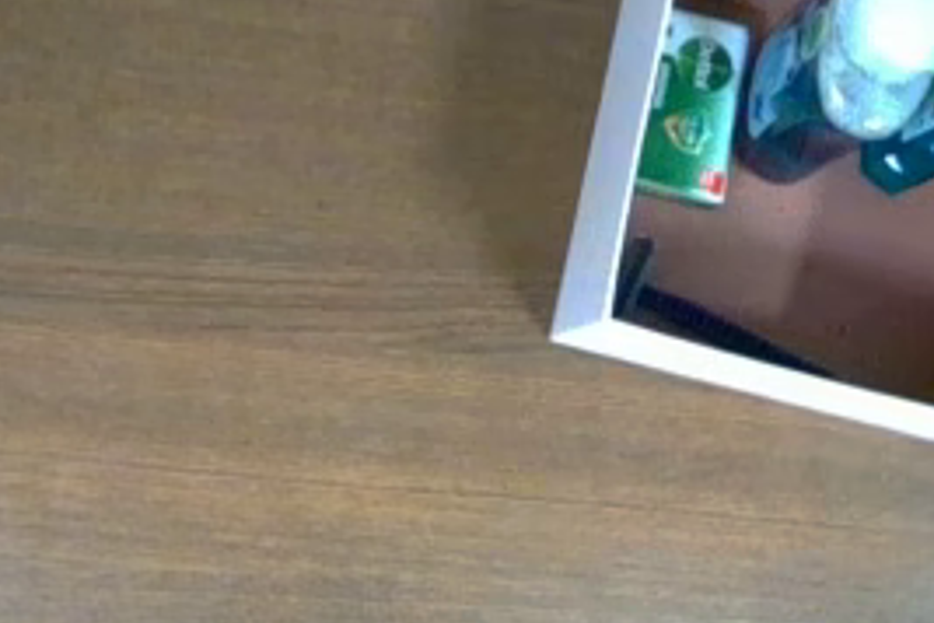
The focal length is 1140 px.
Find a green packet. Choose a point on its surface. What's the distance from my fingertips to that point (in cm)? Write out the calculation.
Where the fingertips would meet: pixel (429, 576), depth ~ 9.5 cm
Green packet: pixel (701, 54), depth ~ 53.5 cm
Ahead = object depth - fingertip depth = 53.5 - 9.5 = 44.0 cm
Right of the fingertips ~ 12.4 cm
Down from the fingertips ~ -9.0 cm
Total distance = sqrt(ahead**2 + right**2 + down**2) = sqrt(44.0**2 + 12.4**2 + (-9.0)**2) = 46.6 cm
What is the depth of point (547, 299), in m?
0.53
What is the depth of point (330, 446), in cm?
50.2
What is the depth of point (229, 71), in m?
0.54
